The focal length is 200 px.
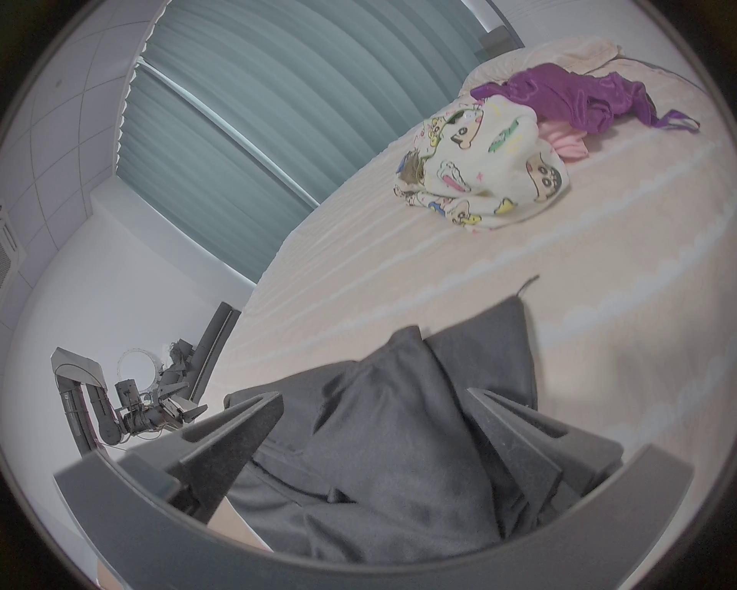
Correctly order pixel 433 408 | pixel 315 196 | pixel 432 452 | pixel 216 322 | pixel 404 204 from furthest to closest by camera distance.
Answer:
pixel 216 322 → pixel 315 196 → pixel 404 204 → pixel 433 408 → pixel 432 452

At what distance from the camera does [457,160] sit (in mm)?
183

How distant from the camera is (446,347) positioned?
14.1 centimetres

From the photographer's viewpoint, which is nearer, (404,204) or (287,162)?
(404,204)

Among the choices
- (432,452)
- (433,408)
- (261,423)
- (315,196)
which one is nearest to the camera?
(261,423)

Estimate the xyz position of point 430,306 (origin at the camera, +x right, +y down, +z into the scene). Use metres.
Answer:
(0.059, 0.011, 0.184)

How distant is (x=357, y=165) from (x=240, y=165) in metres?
1.01

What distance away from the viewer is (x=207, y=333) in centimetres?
185.9

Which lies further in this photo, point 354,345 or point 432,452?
point 354,345

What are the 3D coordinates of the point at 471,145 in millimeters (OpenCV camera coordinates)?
(111, -161, 169)

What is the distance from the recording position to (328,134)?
116.0 centimetres

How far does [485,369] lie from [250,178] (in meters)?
2.01

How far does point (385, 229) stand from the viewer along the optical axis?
1.130 ft

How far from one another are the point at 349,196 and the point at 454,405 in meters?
0.81

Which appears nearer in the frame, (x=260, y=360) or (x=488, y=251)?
(x=488, y=251)

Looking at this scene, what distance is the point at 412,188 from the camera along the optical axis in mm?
310

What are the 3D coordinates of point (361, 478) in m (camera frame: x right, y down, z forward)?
(-0.005, 0.134, 0.114)

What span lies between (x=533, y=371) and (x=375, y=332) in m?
0.15

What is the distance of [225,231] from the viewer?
1.83 m

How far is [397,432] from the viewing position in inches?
4.75

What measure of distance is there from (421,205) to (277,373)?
1.245ft

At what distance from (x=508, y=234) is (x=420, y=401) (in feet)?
0.55

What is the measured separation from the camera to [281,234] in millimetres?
1877
